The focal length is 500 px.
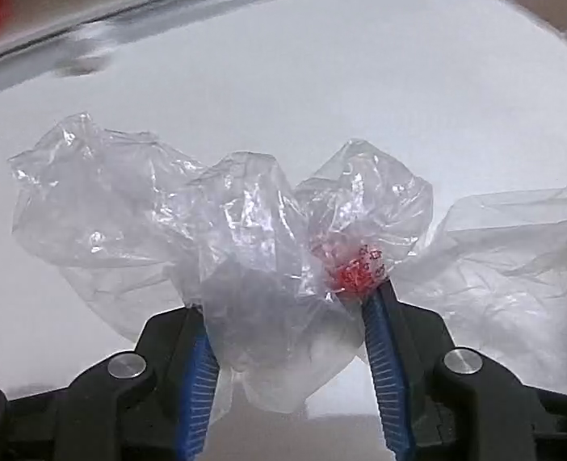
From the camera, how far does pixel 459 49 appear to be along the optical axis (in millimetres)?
318

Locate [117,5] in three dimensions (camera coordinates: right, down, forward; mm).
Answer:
(-124, -163, 324)

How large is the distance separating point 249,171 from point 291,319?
0.036m

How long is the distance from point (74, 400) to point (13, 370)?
0.436ft

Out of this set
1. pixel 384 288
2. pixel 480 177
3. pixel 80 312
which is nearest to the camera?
pixel 384 288

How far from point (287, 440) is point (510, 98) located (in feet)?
0.812

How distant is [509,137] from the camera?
0.268 m

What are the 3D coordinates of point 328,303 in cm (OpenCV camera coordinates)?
(1.0, 1.7, 11.0)

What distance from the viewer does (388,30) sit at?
1.067 feet

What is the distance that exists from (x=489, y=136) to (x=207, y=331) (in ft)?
0.724

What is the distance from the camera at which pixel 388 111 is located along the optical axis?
274 mm

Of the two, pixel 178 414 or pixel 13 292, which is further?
pixel 13 292

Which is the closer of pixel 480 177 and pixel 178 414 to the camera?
pixel 178 414

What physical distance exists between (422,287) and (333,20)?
267 millimetres

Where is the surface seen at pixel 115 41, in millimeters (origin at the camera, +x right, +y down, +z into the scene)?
(-114, -124, 303)

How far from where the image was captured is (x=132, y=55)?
0.294 metres

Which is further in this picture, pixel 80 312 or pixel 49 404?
pixel 80 312

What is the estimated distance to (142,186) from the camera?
114 millimetres

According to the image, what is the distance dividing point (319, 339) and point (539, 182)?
7.59 inches

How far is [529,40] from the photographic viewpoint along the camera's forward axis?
33.4 centimetres

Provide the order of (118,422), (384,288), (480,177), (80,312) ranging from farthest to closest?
(480,177) > (80,312) > (384,288) > (118,422)

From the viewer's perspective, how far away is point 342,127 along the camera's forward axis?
0.264 metres

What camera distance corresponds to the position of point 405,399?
7.7cm
